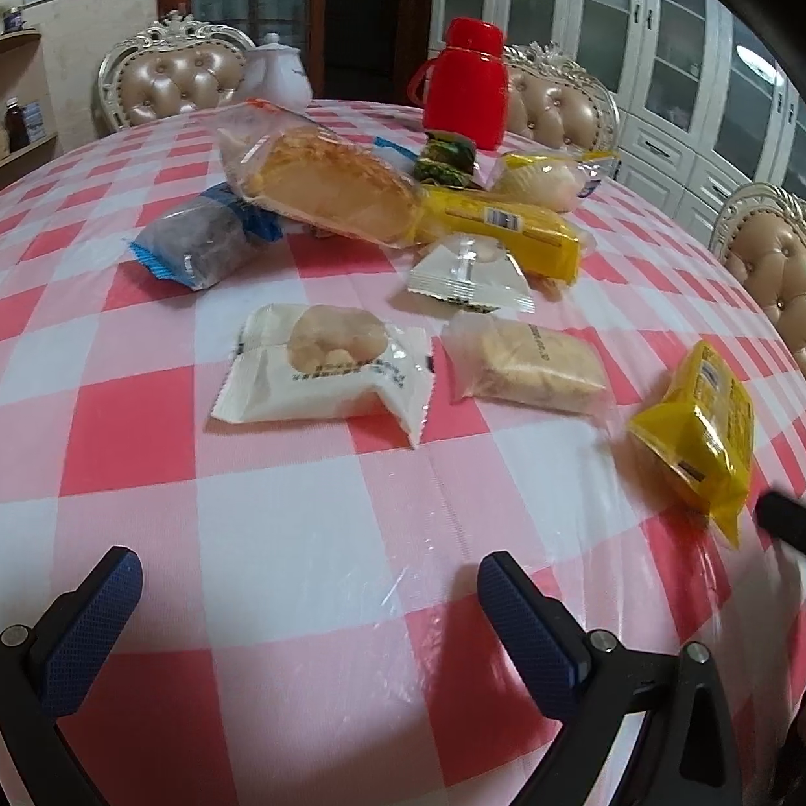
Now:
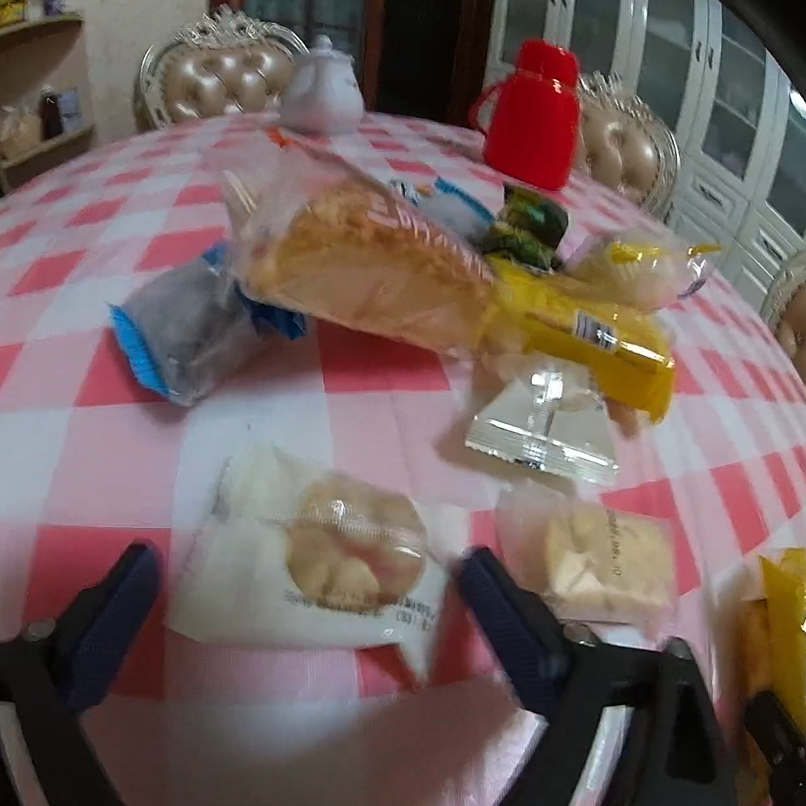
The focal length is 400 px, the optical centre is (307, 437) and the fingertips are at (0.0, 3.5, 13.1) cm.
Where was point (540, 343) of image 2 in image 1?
[459, 229]
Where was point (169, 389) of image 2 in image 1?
[185, 279]
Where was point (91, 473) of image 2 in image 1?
[123, 346]
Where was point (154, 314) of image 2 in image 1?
[167, 234]
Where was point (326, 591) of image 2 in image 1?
[319, 368]
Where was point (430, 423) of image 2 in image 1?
[382, 290]
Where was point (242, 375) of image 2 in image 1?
[237, 275]
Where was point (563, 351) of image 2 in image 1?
[477, 231]
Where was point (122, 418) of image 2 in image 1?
[143, 311]
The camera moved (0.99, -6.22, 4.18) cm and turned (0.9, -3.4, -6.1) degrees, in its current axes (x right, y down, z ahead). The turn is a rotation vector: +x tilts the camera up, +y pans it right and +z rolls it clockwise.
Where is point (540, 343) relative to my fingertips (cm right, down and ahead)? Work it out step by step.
In image 1: (459, 229)
Lens distortion: too large to triangulate
Estimated depth ≈ 14.6 cm
Right of the camera ≈ 9.9 cm
Down from the camera ≈ -4.0 cm
From the fingertips = (right, down, depth) - fingertips = (9.9, -4.0, 14.6) - (0.0, 3.5, 13.1) = (9.9, -7.5, 1.5) cm
Would closing now pinch that exact spot? no
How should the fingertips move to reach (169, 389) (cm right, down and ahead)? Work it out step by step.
In image 1: (185, 279)
Lens distortion: too large to triangulate
Estimated depth ≈ 13.8 cm
Right of the camera ≈ -5.0 cm
Down from the camera ≈ -1.7 cm
From the fingertips = (right, down, depth) - fingertips = (-5.0, -1.7, 13.8) - (0.0, 3.5, 13.1) = (-5.0, -5.2, 0.7) cm
Would closing now pinch that exact spot? no
